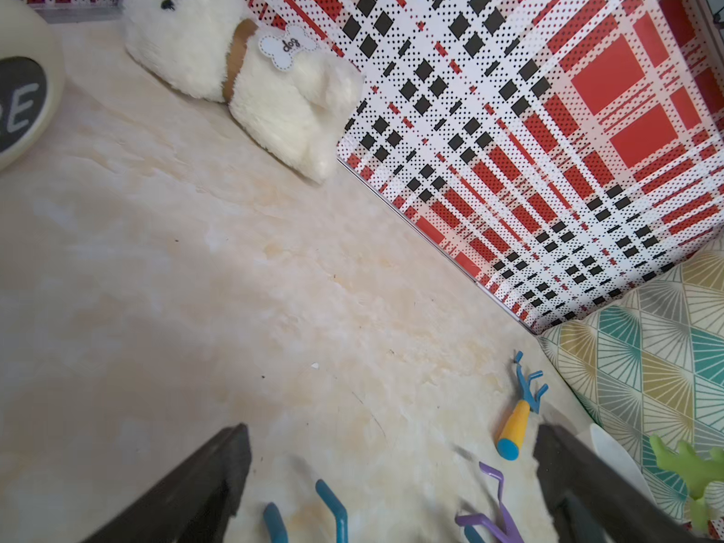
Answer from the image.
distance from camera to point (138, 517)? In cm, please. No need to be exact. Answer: 7 centimeters
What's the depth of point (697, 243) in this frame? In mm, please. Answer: 523 millimeters
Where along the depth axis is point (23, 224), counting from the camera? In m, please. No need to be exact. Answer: 0.20 meters
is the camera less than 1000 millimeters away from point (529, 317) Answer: yes
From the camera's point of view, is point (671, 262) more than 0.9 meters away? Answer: no
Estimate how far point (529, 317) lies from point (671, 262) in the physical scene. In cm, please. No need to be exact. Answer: 29 centimeters
